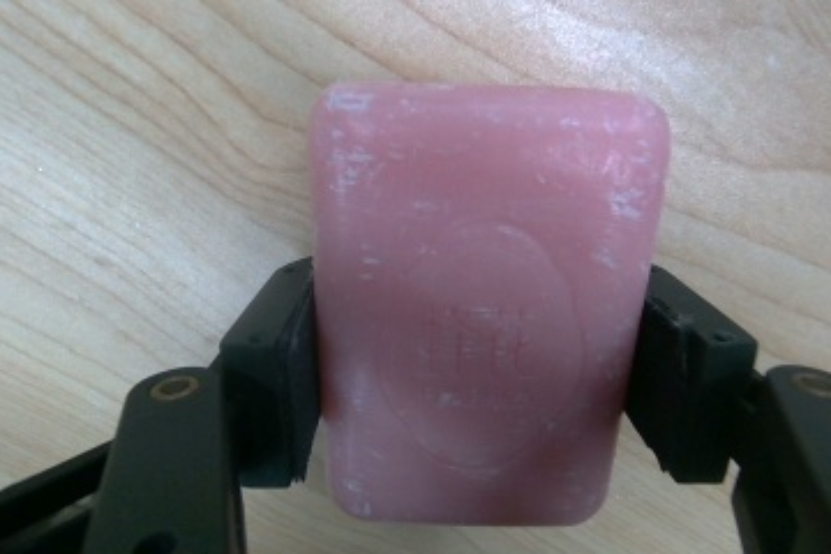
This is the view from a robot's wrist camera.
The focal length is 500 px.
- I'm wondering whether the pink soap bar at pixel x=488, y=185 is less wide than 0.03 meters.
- no
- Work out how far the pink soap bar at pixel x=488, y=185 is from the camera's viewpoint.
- Estimated at 2.6 inches.
